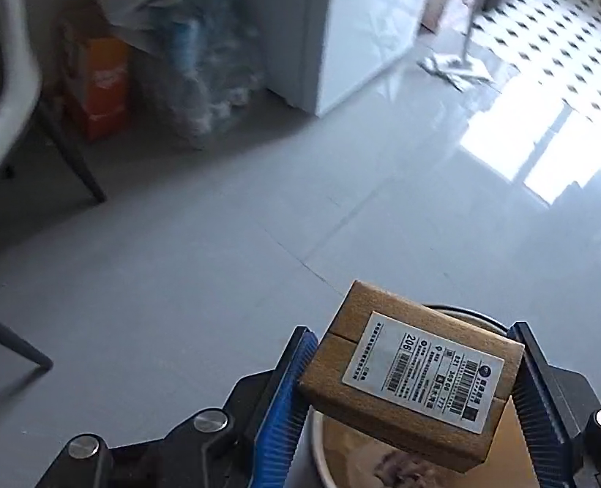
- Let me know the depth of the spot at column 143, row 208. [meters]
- Around 0.942 meters.
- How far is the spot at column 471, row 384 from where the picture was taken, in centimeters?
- It's 9.4 centimeters away.
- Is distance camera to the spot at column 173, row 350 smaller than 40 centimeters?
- No.
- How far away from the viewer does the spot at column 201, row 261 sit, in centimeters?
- Roughly 89.4 centimeters.
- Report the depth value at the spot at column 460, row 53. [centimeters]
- About 123.1 centimeters from the camera.
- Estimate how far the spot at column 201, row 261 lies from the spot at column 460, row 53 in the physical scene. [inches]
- About 38.4 inches.
